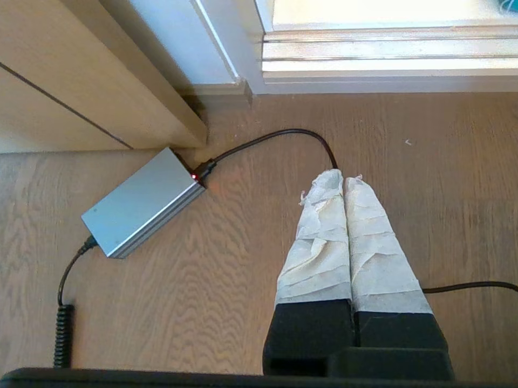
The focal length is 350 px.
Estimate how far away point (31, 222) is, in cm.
74.8
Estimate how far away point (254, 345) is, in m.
0.650
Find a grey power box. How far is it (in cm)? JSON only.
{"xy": [158, 190], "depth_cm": 67.9}
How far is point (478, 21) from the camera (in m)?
0.684
